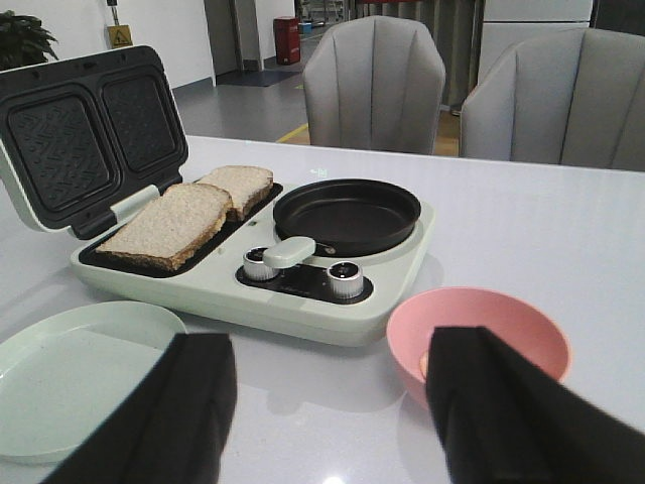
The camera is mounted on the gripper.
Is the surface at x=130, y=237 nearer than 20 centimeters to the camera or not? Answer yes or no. No.
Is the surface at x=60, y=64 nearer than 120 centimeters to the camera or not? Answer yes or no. Yes.
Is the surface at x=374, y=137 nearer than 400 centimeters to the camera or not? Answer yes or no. Yes.
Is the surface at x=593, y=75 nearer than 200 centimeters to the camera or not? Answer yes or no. Yes.
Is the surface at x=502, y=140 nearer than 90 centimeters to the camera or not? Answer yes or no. No.
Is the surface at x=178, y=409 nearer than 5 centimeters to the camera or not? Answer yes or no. No.
